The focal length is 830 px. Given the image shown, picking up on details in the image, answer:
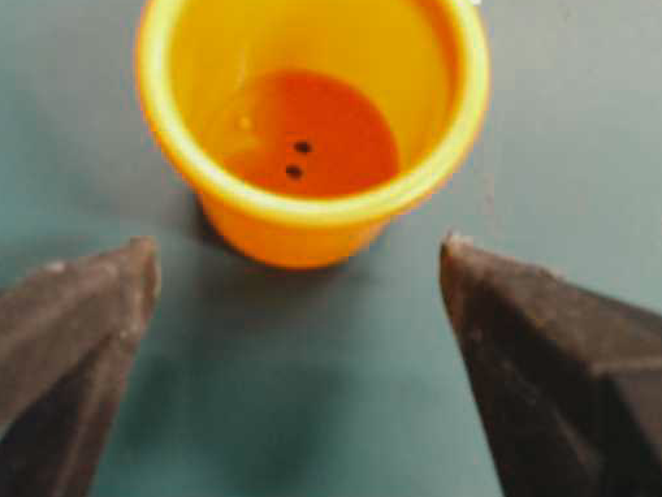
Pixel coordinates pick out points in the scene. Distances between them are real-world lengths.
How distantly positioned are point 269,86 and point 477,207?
5.9 centimetres

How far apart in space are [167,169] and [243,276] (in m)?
0.033

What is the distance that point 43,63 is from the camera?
20.4 centimetres

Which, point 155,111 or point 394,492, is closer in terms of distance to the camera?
point 155,111

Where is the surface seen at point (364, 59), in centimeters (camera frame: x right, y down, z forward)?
(0.7, -4.1, 18.1)

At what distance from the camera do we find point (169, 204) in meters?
0.198

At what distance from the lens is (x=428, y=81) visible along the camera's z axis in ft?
0.537

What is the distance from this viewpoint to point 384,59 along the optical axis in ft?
0.578

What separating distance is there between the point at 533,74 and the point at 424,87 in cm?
5.9

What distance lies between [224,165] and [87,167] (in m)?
0.036

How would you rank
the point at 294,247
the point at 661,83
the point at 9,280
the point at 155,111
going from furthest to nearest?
the point at 661,83 → the point at 9,280 → the point at 294,247 → the point at 155,111

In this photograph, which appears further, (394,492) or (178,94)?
(394,492)

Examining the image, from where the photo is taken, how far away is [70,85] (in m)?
0.203

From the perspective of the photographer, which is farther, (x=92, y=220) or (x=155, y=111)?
(x=92, y=220)

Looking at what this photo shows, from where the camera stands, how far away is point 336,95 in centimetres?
19.3

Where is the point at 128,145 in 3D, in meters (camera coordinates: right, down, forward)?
(-0.050, -0.025, 0.200)

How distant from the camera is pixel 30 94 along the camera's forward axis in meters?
0.202

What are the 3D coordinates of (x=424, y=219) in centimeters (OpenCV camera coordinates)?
(2.3, -0.7, 20.2)

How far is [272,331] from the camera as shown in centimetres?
19.2

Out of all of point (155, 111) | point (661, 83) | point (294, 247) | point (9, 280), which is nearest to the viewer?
point (155, 111)

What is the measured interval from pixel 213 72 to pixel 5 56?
0.066 m

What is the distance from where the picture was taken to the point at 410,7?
6.20 inches
